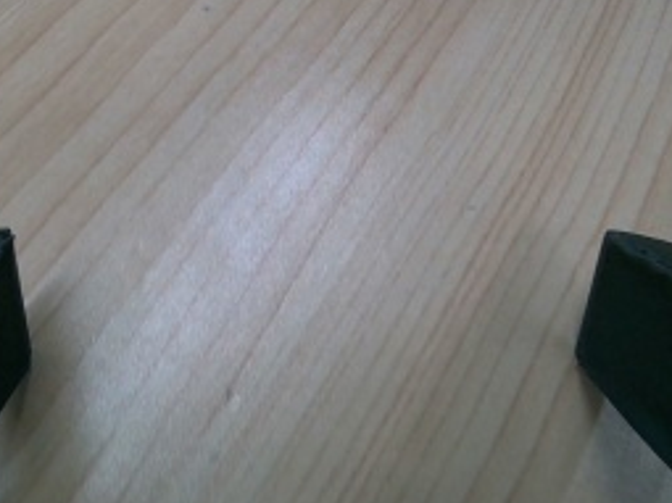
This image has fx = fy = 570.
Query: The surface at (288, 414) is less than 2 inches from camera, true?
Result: no
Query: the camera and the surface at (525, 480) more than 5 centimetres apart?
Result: yes
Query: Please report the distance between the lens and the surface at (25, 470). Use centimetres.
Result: That's 8.5 centimetres.
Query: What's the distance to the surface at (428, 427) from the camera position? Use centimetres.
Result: The camera is 9.7 centimetres from the surface at (428, 427).
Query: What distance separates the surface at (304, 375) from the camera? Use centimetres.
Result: That's 9.7 centimetres.
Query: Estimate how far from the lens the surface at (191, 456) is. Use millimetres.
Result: 90 millimetres or so.
